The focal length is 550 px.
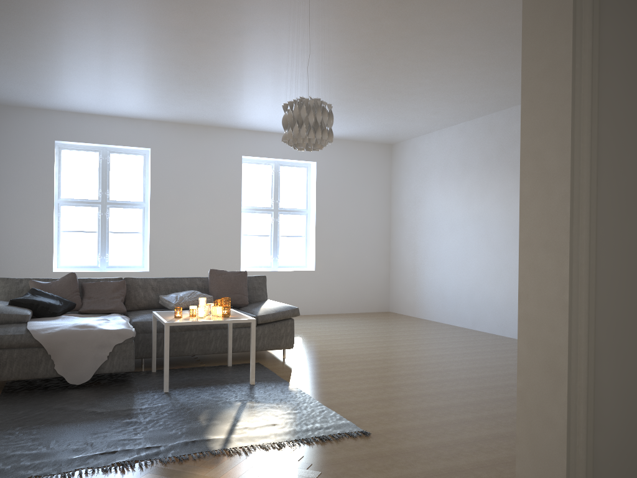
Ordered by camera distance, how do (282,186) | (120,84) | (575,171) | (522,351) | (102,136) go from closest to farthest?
1. (575,171)
2. (522,351)
3. (120,84)
4. (102,136)
5. (282,186)

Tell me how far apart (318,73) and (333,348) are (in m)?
2.81

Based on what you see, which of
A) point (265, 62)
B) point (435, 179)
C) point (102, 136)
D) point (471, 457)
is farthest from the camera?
point (435, 179)

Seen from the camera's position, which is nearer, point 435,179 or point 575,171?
point 575,171

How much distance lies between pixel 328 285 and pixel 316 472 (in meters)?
6.21

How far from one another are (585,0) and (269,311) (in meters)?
4.29

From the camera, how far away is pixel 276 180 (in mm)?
8631

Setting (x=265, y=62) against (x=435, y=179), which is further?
(x=435, y=179)

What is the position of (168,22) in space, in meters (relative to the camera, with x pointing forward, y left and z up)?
(4.28, 1.17, 1.75)

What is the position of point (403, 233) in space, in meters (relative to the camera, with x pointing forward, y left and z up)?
(8.87, -1.37, 0.24)

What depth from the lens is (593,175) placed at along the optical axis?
1.16 m

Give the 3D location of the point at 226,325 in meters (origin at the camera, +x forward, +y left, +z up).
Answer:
(4.94, 0.82, -0.70)

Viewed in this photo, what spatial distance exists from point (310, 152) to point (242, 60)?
355 centimetres

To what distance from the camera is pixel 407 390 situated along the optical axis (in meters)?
4.11

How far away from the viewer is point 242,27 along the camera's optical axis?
14.3 ft

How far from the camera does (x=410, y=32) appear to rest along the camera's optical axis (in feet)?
14.5

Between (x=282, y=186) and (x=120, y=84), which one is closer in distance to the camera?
(x=120, y=84)

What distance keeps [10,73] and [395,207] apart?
18.8 ft

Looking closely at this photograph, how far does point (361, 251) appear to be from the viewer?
29.6 ft

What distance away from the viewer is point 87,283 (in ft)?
17.0

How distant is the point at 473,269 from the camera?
23.9 ft

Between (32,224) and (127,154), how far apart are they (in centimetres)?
157

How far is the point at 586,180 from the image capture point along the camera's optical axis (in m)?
1.15
